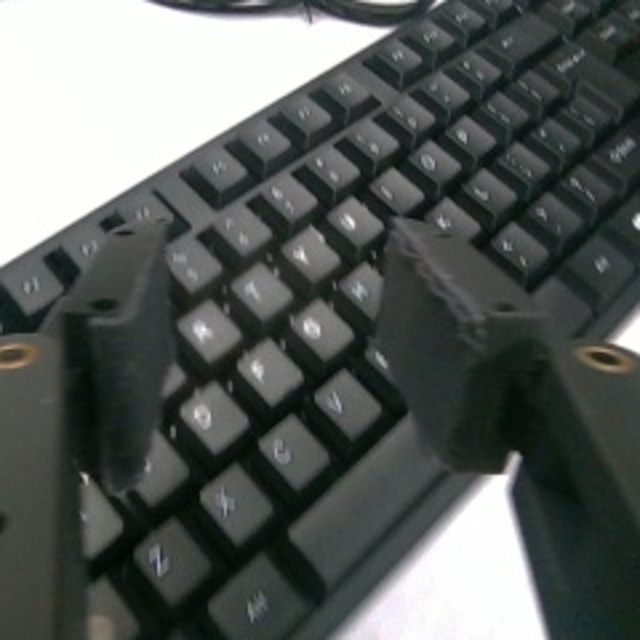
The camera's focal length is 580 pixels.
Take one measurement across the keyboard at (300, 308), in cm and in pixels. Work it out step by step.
Actual span ~ 12.8 cm
Endpoints: (205, 146), (429, 527)
Span in the image = sqrt((429 - 205)**2 + (527 - 146)**2) = 442 px
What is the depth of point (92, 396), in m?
0.083
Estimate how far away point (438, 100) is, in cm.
19.8
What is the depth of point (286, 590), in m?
0.128
